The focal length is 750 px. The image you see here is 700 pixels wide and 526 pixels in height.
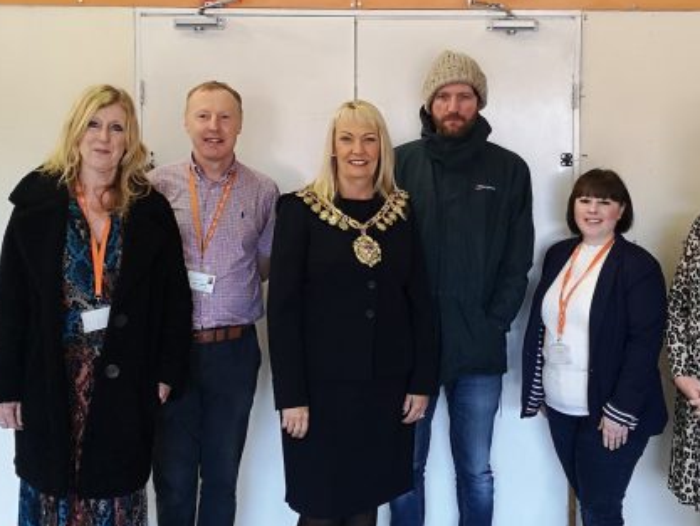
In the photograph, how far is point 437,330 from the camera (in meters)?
2.34

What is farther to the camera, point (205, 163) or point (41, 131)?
point (41, 131)

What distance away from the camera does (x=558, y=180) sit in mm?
2733

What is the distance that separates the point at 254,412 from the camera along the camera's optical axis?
287 centimetres

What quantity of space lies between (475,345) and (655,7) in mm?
1406

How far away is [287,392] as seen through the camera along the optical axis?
2.04m

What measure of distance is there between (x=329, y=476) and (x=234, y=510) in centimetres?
60

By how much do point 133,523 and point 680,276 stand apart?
1.75 m

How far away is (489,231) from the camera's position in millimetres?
2466

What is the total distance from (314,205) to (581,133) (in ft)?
3.90

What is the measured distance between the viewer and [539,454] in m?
2.81

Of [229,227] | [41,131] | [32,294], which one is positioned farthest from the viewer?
[41,131]

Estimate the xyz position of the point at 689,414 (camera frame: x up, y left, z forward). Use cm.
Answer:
(-45, -102, 223)

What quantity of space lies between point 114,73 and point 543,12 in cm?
159

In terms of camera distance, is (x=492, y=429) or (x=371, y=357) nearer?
(x=371, y=357)

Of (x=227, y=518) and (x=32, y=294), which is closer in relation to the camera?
(x=32, y=294)

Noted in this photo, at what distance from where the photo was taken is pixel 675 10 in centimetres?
267

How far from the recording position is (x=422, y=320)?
2.15 metres

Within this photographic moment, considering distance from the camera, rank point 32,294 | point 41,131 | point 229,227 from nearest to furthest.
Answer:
point 32,294 → point 229,227 → point 41,131

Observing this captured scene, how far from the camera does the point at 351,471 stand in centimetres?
208

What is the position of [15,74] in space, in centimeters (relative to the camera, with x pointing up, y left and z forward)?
(70, 124, 281)

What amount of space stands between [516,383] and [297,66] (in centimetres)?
143

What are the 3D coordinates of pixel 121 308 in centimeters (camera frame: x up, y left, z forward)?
(-12, 60, 198)
